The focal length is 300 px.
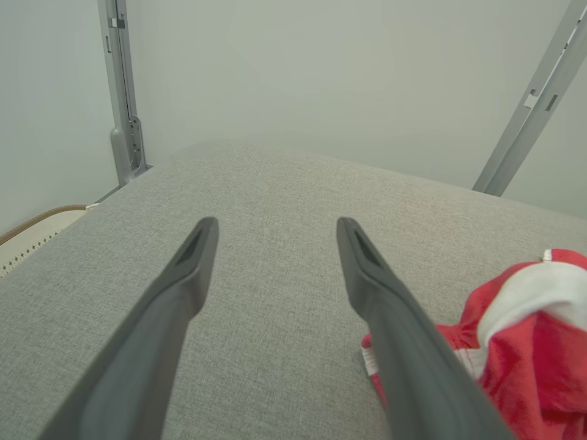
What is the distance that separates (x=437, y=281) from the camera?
0.292 m

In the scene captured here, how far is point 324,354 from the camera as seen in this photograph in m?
0.220

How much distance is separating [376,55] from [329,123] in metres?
0.181

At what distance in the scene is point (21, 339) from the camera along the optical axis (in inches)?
7.58

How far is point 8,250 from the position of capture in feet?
1.677

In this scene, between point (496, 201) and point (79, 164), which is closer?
point (496, 201)

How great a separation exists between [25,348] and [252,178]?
0.292 metres

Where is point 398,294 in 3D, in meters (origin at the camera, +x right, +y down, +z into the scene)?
(0.026, 0.018, 0.077)

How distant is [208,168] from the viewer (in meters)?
0.415

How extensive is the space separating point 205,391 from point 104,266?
0.142 meters

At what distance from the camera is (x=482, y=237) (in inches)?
14.40

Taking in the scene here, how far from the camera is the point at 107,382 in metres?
0.055

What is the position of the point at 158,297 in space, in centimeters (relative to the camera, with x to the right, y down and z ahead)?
(-3.4, 2.0, 7.3)

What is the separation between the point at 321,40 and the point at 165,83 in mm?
436

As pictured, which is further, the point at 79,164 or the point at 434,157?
the point at 434,157

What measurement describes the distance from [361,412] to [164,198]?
0.288 meters

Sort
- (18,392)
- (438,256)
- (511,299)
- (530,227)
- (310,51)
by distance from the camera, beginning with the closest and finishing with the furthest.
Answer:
(511,299)
(18,392)
(438,256)
(530,227)
(310,51)

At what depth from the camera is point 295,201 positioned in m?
0.364

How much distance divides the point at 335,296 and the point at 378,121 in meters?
0.606

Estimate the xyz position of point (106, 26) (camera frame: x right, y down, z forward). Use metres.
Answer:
(-0.428, -0.445, 0.619)

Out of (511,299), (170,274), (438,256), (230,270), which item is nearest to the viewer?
(170,274)

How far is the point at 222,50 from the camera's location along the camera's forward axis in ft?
2.352

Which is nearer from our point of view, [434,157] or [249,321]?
[249,321]
